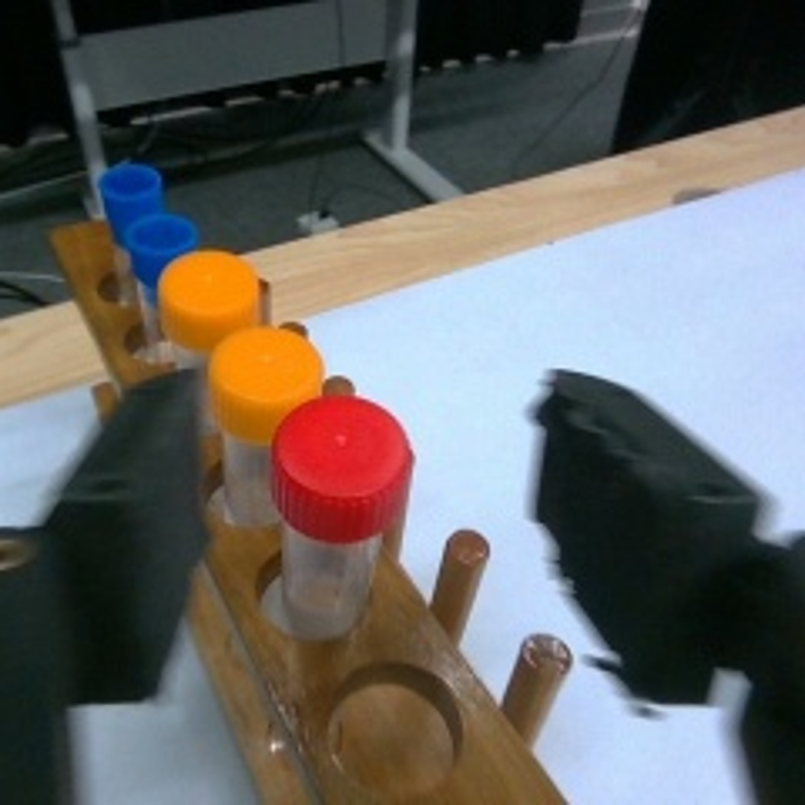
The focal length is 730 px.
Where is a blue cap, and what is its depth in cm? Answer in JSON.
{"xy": [129, 182], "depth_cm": 19.7}
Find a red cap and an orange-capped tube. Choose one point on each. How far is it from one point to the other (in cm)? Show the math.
Red cap: pixel (343, 457), depth ≈ 11.0 cm
Orange-capped tube: pixel (266, 367), depth ≈ 12.9 cm
Gap across the image ≈ 1.9 cm
Depth gap = 12.9 − 11.0 = 1.9 cm
Straight-line distance = √(gap across the image² + depth gap²) = √(1.9² + 1.9²) = 2.7 cm
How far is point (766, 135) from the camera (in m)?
0.542
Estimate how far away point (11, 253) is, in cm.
158.4
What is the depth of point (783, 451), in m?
0.285
